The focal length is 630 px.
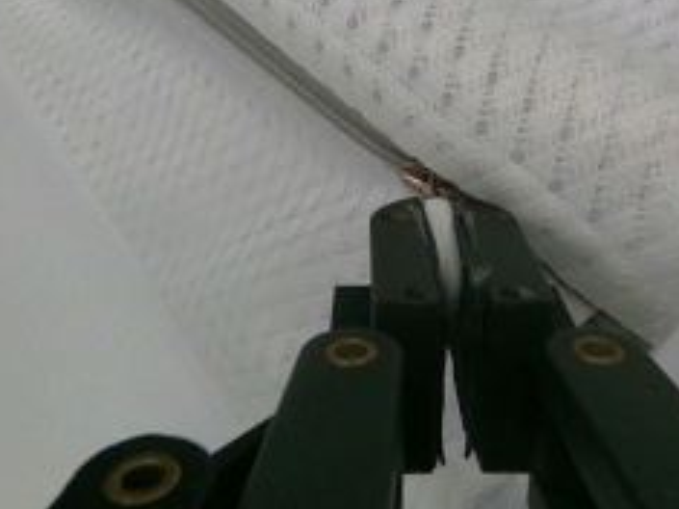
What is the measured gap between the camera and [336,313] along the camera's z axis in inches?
3.38

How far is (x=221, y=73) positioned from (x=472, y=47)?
0.09 metres

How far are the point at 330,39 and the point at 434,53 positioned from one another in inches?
1.01

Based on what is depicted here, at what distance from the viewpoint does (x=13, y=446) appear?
175mm

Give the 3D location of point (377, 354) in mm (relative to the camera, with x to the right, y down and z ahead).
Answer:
(4, 11, 70)

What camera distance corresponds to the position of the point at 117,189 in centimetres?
17.9

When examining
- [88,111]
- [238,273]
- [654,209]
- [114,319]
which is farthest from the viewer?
[88,111]

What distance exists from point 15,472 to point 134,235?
0.07 metres

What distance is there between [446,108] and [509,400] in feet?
0.16

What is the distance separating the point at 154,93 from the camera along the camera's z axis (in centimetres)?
18.0

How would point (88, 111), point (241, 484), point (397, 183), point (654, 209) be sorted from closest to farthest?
point (241, 484) → point (654, 209) → point (397, 183) → point (88, 111)

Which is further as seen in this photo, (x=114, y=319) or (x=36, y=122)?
(x=36, y=122)

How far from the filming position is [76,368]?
0.563 feet

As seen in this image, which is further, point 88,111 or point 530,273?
point 88,111

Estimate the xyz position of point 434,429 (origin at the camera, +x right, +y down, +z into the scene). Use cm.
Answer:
(1.2, 2.2, 7.8)

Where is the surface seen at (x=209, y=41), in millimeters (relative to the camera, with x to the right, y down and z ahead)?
(-34, -57, 170)

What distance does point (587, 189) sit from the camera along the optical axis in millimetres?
93

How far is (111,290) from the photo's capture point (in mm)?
171

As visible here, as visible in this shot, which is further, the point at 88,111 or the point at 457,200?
the point at 88,111

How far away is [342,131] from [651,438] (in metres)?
0.10

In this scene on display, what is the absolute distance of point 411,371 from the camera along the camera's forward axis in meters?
0.08

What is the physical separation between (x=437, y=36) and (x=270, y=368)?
7.4 centimetres

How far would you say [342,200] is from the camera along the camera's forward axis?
0.444 ft
